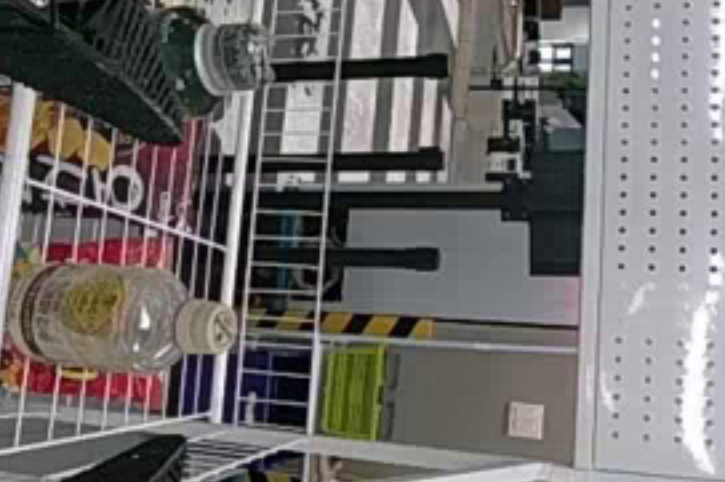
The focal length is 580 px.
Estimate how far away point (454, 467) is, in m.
0.51
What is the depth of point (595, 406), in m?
0.49
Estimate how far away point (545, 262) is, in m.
1.53
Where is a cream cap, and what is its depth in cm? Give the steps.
Position in the image: (206, 328)
Endpoints: (177, 326), (235, 326)
Apparent size = 235 - 177 = 58 px
Real size: about 3.2 cm
Distance from the camera = focal length * real size / apparent size = 580 * 3.2 / 58 = 32.0 cm
